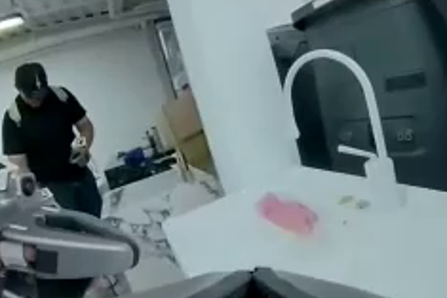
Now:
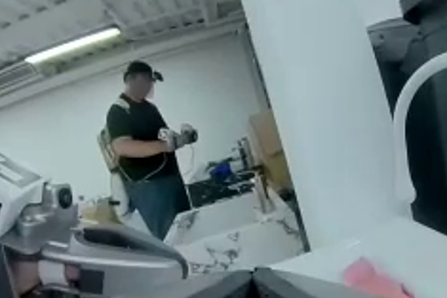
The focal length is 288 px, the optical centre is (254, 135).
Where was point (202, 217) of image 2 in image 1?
[127, 193]
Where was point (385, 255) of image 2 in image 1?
[285, 189]
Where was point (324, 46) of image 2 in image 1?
[237, 45]
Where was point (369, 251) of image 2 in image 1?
[274, 187]
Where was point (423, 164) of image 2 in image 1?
[306, 127]
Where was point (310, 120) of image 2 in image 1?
[228, 97]
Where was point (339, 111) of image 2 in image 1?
[247, 90]
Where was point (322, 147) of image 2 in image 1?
[236, 116]
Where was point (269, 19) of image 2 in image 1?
[198, 23]
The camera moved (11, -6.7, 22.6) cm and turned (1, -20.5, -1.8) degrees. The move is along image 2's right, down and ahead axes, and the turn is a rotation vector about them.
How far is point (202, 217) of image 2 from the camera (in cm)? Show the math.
Same point in image 1: (127, 193)
Lens distortion: too large to triangulate
Depth ≈ 123.7 cm
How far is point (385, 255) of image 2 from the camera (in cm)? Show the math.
Same point in image 1: (285, 189)
Lens distortion: too large to triangulate
Depth ≈ 56.1 cm
